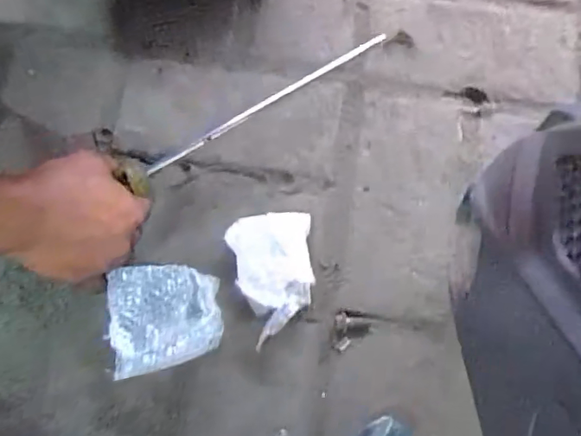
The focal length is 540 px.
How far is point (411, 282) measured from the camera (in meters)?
0.45

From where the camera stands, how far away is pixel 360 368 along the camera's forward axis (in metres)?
0.43

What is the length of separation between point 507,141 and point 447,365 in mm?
205

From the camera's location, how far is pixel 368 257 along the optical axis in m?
0.45

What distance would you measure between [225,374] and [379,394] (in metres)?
0.12

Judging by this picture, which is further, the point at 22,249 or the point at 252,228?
the point at 252,228

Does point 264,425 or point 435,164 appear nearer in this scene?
point 264,425

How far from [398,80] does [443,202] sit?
11.9 cm

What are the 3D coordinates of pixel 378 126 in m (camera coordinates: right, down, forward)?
(0.078, -0.081, 0.483)

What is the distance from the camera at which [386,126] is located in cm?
48.4

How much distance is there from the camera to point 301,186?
467 millimetres

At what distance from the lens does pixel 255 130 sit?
480 millimetres

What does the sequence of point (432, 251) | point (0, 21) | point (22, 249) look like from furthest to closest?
1. point (0, 21)
2. point (432, 251)
3. point (22, 249)

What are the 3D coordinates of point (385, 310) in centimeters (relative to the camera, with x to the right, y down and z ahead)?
(7.7, 7.6, 44.2)

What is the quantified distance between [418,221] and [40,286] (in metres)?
0.31

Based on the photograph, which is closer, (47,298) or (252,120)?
(47,298)

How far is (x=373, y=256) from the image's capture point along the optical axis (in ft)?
1.49

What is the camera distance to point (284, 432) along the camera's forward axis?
41.3 centimetres

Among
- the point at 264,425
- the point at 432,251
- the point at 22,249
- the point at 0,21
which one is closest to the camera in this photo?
the point at 22,249

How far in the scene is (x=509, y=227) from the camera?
0.833ft

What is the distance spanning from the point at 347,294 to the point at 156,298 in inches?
6.00

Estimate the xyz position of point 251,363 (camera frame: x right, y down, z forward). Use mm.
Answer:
(-31, 114, 425)

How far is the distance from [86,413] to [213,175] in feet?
0.69
